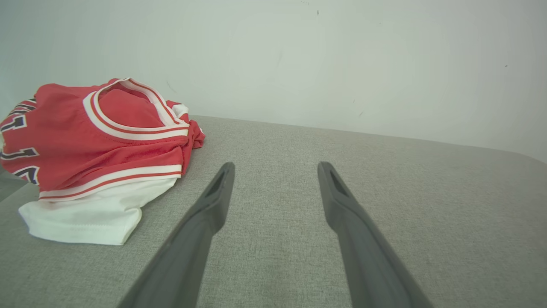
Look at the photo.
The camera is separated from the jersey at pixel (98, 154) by 22.7 cm.
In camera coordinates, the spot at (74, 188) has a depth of 22.6 cm.
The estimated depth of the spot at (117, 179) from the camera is 22.3 cm.
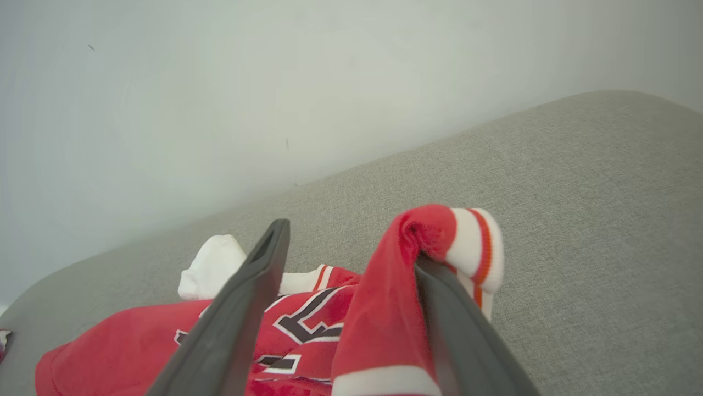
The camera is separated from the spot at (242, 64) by 39.7 cm.
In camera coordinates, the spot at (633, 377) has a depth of 13.2 cm.
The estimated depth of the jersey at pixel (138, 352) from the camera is 21.4 cm.
